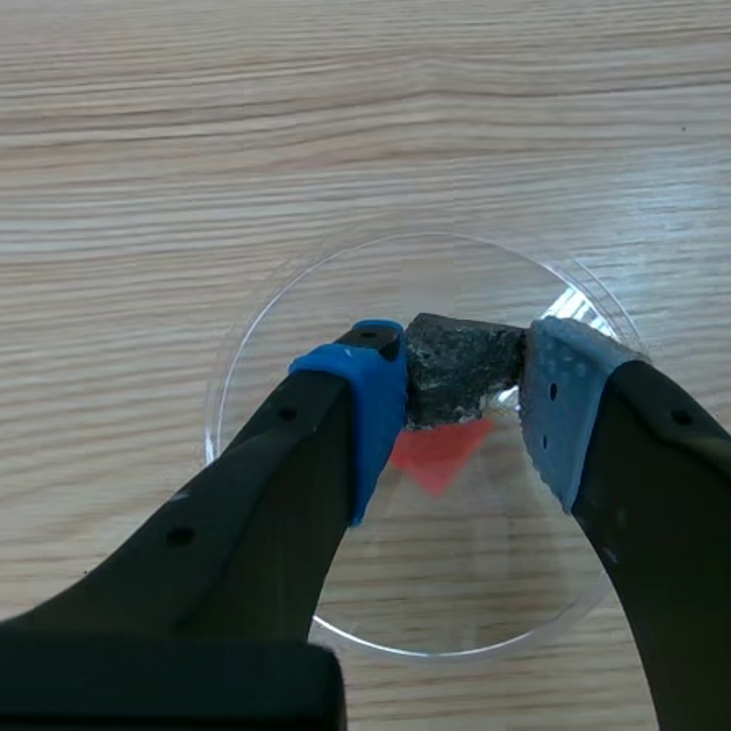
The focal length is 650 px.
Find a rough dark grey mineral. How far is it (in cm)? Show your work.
Position in the image: (461, 361)
Endpoints: (408, 371), (520, 371)
Span in pixels = 520 - 408 = 112 px
Real span ~ 2.6 cm
Depth = focal length * real span / span in pixels = 650 * 2.6 / 112 = 15.1 cm
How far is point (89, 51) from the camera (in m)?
0.178
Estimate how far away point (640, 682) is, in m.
0.125
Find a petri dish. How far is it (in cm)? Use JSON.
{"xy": [464, 563], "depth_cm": 13.2}
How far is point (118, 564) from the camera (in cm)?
7.3
